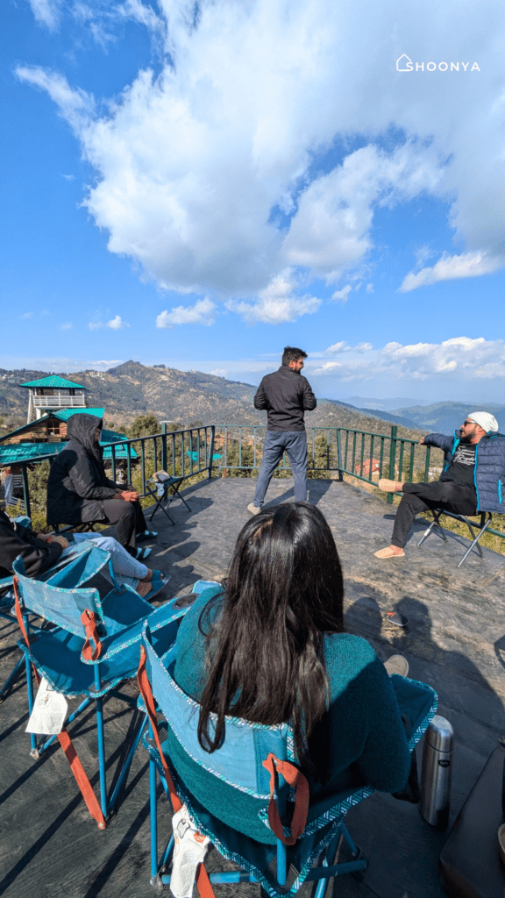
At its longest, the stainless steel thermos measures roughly 11.7 inches.
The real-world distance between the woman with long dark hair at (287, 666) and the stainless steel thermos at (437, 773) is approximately 30.3 inches.
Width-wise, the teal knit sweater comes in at 16.7 inches.
